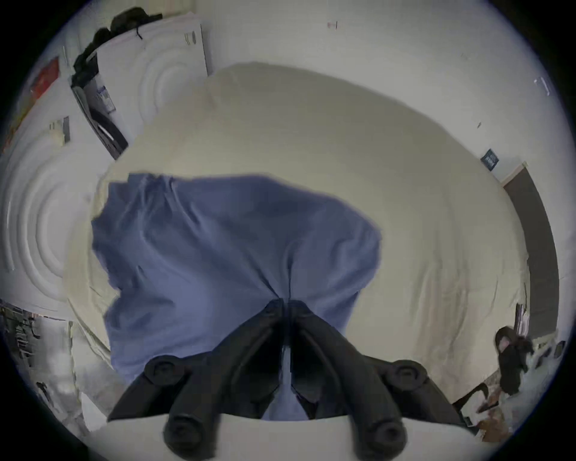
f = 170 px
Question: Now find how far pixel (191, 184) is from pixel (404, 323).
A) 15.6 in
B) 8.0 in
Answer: A

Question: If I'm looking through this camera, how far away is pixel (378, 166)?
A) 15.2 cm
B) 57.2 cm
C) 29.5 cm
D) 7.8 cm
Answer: C

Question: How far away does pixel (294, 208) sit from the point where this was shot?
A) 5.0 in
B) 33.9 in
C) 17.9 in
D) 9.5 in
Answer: D

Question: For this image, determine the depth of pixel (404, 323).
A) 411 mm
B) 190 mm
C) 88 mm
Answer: B

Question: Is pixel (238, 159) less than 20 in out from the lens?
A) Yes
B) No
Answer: A

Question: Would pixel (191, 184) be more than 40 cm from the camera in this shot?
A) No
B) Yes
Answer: A

